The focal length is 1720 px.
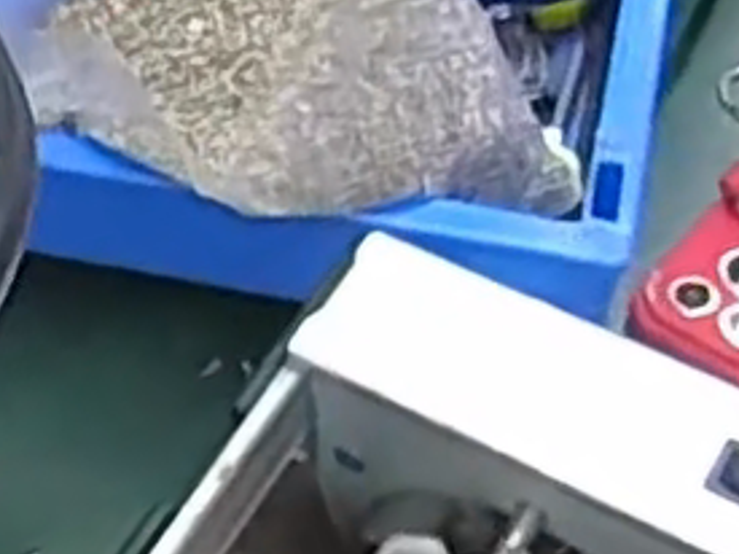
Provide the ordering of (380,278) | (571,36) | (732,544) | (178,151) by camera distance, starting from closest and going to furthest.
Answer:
(732,544) < (380,278) < (178,151) < (571,36)

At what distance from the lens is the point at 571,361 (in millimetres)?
377

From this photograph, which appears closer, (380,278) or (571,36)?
(380,278)

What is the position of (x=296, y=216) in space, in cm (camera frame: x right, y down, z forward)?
(-2.0, -1.7, 47.1)

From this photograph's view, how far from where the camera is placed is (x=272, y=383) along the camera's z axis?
0.372 m

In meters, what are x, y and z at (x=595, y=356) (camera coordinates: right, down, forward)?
(0.049, 0.017, 0.378)

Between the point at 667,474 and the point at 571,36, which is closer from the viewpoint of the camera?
the point at 667,474

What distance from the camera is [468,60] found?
487mm

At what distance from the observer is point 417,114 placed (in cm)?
47.9

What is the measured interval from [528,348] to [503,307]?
11 mm

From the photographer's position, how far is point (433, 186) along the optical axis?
486mm

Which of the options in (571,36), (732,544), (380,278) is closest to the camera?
(732,544)

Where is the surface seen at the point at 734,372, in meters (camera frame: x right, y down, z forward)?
(0.114, 0.030, 0.545)

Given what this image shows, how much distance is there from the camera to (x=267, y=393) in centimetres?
37.0

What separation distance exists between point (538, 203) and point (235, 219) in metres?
0.101

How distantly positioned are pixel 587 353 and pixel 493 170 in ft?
0.434

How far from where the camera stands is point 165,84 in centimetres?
48.8

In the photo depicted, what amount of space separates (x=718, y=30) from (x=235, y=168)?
0.803ft

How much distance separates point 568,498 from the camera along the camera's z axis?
36.1 cm

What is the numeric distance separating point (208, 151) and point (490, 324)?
0.127 metres

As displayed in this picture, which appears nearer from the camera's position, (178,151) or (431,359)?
(431,359)

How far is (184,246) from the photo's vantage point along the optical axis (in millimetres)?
489

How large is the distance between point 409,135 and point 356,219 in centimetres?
2.8
